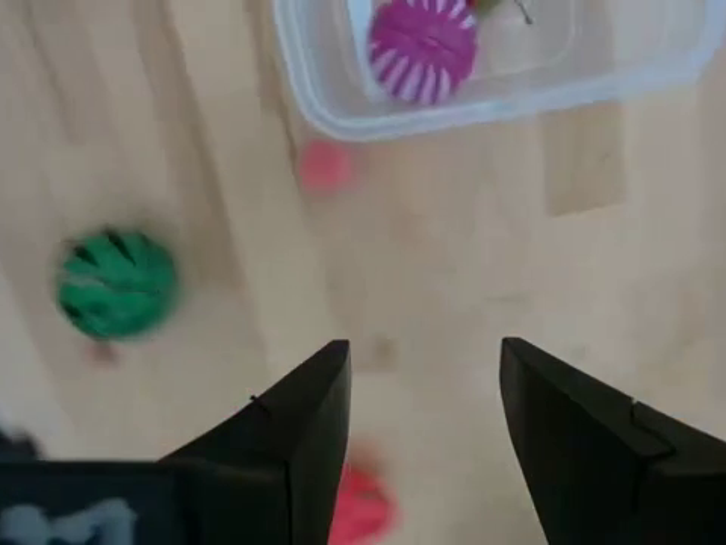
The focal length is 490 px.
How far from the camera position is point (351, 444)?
332mm

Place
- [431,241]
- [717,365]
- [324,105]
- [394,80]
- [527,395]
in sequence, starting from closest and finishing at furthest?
1. [527,395]
2. [394,80]
3. [324,105]
4. [431,241]
5. [717,365]

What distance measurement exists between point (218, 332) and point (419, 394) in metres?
0.136

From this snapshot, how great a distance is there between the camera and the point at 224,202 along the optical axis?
0.939 feet

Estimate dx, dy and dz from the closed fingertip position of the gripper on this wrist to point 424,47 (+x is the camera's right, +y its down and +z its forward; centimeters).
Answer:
(1.5, -12.5, 11.9)

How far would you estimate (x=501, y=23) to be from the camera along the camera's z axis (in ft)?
0.859

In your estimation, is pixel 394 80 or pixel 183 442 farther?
pixel 183 442

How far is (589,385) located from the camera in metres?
0.079

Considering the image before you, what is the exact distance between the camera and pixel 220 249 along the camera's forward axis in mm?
294

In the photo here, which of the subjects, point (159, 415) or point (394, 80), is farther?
point (159, 415)

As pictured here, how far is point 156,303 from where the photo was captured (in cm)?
25.4

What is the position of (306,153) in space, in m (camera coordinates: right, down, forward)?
(-0.032, -0.068, 0.279)

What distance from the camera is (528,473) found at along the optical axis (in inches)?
3.46

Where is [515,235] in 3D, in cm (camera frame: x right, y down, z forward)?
(9.3, -2.3, 29.4)

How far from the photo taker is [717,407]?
330 millimetres

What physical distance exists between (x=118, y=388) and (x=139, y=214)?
0.116 metres

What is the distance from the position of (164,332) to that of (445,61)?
227mm

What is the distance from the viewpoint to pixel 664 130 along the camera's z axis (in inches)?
10.97

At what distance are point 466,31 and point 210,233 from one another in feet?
0.582

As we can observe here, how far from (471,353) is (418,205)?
10.3 centimetres

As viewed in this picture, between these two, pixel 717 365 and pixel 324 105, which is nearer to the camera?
pixel 324 105

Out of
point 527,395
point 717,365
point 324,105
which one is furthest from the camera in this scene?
point 717,365

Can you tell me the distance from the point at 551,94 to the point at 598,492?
256 millimetres

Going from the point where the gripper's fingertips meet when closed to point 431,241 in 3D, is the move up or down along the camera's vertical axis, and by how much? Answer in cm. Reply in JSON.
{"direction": "up", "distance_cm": 3.8}

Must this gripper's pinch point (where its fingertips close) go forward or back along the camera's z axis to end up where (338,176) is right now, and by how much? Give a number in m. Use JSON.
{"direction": "forward", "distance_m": 0.174}

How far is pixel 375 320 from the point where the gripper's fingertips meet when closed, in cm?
19.9

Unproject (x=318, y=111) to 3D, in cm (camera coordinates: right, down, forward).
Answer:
(-2.5, -9.0, 27.3)
